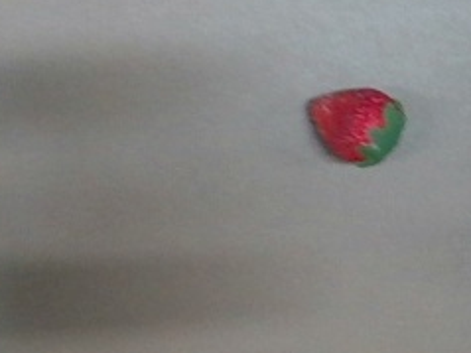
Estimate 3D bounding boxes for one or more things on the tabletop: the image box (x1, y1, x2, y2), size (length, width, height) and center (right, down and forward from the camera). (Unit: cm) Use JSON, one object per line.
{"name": "red strawberry", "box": [307, 89, 406, 168], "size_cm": [3.2, 3.0, 2.5], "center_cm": [5.0, -2.1, 31.4]}

